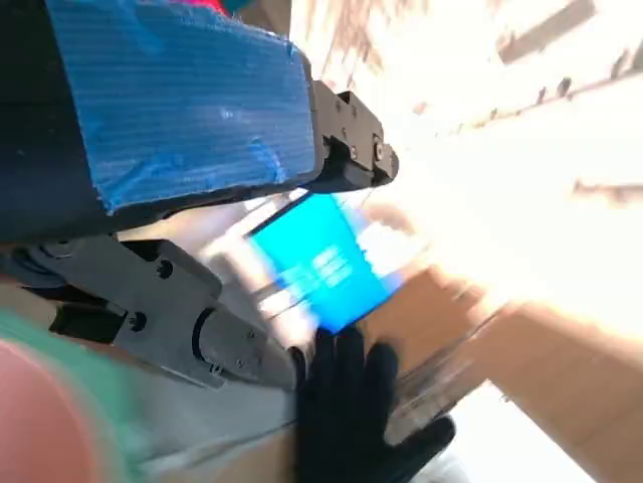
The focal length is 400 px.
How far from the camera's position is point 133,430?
1.648ft

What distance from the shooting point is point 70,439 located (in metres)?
0.312

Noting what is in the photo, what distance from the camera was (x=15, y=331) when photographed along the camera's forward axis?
425 mm

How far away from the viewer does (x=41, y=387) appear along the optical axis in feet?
1.001

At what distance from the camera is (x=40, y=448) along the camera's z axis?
0.303 meters

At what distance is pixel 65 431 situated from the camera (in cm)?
31.1

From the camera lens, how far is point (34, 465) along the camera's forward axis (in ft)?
0.982

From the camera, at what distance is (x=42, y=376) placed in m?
0.304

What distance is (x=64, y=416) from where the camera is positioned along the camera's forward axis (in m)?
0.313
